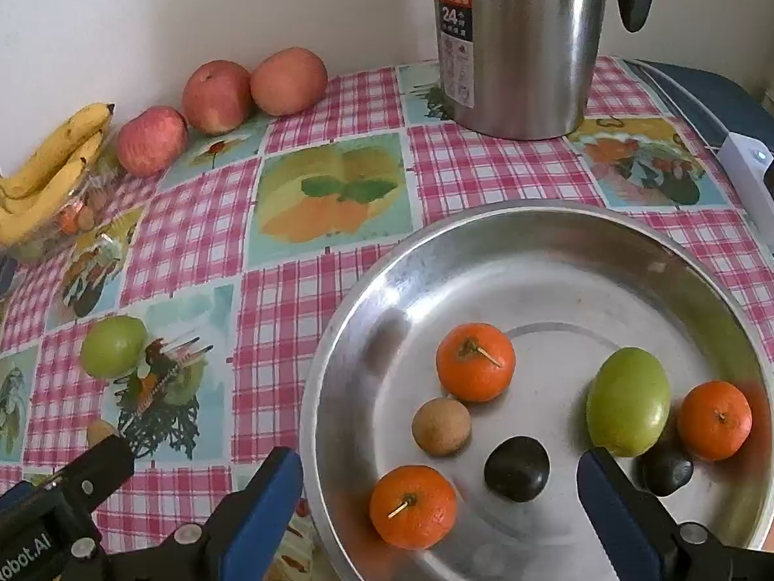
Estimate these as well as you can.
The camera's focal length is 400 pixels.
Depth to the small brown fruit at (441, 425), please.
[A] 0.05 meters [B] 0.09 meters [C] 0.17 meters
C
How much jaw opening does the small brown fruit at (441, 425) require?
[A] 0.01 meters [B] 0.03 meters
B
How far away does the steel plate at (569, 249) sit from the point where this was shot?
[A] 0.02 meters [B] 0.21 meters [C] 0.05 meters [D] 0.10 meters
B
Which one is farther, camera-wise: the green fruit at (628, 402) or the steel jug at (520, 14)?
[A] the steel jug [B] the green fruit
A
